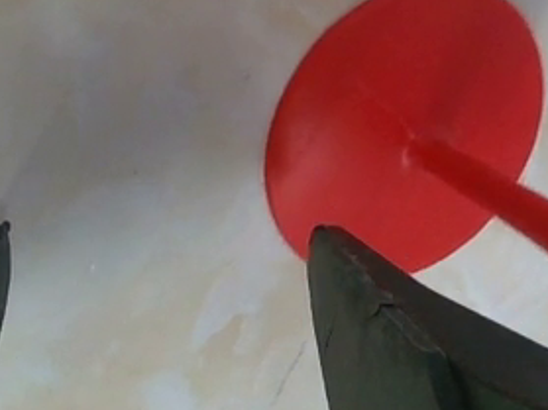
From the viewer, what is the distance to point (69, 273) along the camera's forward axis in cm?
15.7

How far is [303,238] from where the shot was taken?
0.181 meters

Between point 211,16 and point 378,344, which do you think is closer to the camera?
point 378,344

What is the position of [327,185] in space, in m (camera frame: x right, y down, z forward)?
(0.011, -0.005, 0.177)

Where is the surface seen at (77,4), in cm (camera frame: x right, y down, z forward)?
(-3.5, -3.6, 13.2)

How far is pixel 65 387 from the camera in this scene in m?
0.171

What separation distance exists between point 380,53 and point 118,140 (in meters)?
0.059

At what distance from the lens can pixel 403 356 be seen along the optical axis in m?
0.096

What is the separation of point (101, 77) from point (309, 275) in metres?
0.055

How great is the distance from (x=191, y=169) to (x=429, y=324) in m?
0.073

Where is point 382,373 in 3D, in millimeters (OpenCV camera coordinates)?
(14, 22, 106)

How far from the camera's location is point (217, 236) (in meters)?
0.171

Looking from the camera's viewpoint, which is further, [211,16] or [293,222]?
[293,222]

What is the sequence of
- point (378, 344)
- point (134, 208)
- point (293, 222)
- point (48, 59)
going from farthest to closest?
point (293, 222) → point (134, 208) → point (48, 59) → point (378, 344)

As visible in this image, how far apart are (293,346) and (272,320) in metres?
0.012

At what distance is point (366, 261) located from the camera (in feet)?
0.409

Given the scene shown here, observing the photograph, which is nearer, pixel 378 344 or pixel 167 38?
pixel 378 344

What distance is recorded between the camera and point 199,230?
16.7 centimetres

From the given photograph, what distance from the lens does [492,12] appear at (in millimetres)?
175

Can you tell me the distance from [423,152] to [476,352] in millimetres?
94

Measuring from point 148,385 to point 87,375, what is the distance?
1.6 cm

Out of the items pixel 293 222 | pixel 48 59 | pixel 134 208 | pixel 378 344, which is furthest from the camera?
pixel 293 222

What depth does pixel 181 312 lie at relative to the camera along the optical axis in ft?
0.578
